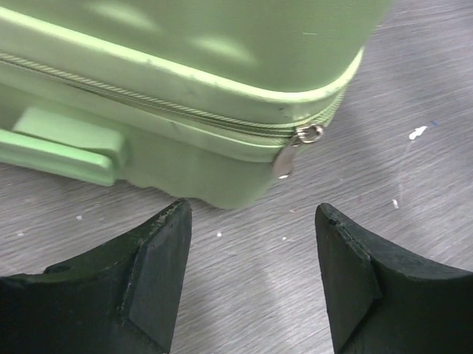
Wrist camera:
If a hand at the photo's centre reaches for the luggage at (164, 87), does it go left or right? Left.
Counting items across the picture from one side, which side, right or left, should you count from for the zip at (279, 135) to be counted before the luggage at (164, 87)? Right.
